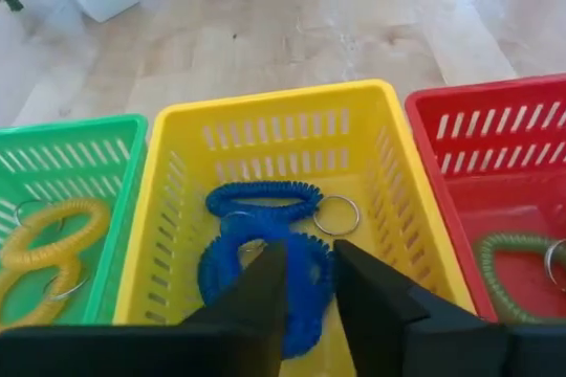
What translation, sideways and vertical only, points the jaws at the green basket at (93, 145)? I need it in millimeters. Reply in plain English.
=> The horizontal and vertical correction to target the green basket at (93, 145) is 105 mm to the left and 18 mm up.
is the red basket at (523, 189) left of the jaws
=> no
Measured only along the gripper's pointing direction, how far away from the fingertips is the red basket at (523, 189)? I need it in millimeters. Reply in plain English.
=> The red basket at (523, 189) lies ahead of the gripper tips, along the gripper axis, by 71 mm.
